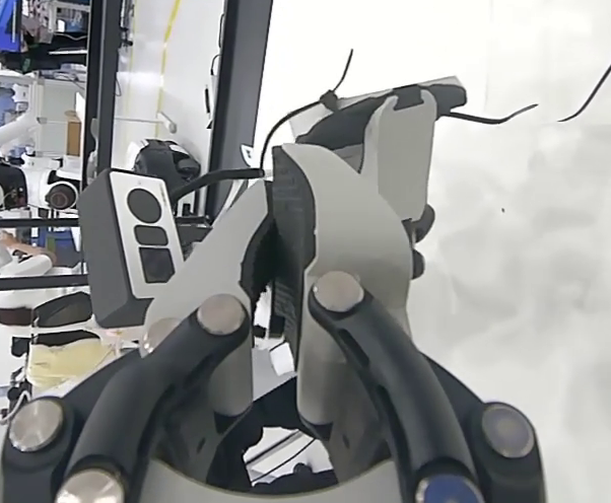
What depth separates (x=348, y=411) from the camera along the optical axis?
88 mm

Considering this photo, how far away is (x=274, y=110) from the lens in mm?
553

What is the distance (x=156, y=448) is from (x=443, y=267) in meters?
0.292

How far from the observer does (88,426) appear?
73 millimetres

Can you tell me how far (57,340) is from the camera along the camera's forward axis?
4.546 ft

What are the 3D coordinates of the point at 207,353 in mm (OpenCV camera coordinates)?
(-16, 16, 82)

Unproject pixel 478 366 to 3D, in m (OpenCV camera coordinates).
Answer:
(0.105, 0.071, 0.323)

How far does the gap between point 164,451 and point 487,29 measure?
296 mm

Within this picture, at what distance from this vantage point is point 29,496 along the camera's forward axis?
6.9 centimetres

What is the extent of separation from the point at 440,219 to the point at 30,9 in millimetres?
3955

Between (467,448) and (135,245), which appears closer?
(467,448)

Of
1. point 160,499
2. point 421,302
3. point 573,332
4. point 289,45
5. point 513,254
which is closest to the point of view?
point 160,499

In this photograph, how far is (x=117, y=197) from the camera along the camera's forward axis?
0.214 meters

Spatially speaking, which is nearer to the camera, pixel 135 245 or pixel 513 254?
pixel 135 245

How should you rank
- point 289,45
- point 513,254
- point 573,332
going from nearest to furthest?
point 573,332 < point 513,254 < point 289,45

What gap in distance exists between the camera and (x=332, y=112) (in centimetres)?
15.3

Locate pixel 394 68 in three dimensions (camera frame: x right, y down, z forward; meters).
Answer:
(0.068, -0.138, 0.364)

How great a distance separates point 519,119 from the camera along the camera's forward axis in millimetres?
276

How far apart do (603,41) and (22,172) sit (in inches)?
67.52

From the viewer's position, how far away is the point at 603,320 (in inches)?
9.86

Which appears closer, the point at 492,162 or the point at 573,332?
the point at 573,332

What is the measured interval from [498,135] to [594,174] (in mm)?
63

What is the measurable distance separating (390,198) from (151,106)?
376.9 cm
